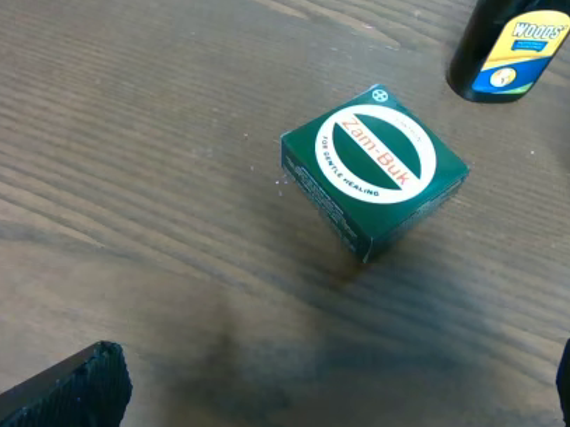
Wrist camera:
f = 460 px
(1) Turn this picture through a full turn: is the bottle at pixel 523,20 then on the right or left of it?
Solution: right
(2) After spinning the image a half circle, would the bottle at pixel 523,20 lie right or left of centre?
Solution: left
